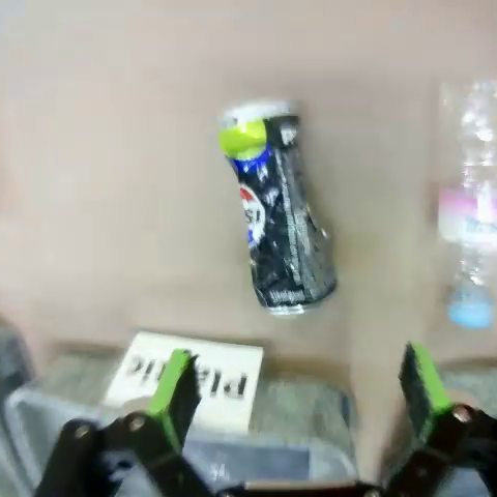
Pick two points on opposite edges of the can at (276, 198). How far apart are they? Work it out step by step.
Actual size ≈ 13.3 cm
Edges: (253, 101), (303, 312)
Size in the image = √((303 - 253)² + (312 - 101)²) = 217 px
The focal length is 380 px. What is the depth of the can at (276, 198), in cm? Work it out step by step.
Distance = focal length × actual size / size in the image = 380 × 13.3 / 217 = 23.3 cm
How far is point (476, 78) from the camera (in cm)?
23.8
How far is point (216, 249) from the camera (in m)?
0.283
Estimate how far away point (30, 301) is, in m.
0.306
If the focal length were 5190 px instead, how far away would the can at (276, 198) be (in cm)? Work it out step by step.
Distance = focal length × actual size / size in the image = 5190 × 13.3 / 217 = 318.1 cm
